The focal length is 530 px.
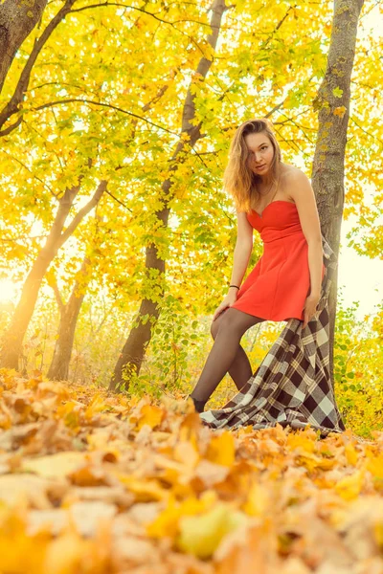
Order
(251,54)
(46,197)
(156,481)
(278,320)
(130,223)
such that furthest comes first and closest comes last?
(130,223) → (46,197) → (251,54) → (278,320) → (156,481)

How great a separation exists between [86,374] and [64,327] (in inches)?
121

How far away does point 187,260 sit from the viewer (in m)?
11.4

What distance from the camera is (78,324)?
15031 millimetres

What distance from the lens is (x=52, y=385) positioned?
2.07 m

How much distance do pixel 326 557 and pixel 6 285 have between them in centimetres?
1124

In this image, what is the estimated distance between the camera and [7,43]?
3959 millimetres

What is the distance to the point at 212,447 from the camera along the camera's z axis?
3.92 ft

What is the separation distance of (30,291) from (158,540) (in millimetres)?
8290

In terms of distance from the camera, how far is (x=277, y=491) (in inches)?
38.4

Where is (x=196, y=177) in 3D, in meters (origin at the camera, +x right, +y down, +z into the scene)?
(0.07, -1.42, 6.81)

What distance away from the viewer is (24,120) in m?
7.08

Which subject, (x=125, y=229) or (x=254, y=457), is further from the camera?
(x=125, y=229)

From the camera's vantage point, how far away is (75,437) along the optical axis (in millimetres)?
1435

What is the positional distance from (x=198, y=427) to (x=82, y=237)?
10.5 metres

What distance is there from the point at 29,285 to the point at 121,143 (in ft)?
10.8

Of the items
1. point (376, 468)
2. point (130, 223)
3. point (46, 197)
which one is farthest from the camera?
point (130, 223)

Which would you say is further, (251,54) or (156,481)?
(251,54)

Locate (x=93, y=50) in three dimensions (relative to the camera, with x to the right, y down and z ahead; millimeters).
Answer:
(-1376, -3322, 7363)

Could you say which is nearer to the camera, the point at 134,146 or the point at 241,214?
the point at 241,214

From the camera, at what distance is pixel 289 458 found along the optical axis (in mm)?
1746

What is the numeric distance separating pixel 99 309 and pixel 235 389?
18.6 ft

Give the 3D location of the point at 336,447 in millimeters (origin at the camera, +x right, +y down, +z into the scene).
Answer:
(660, 730, 2391)
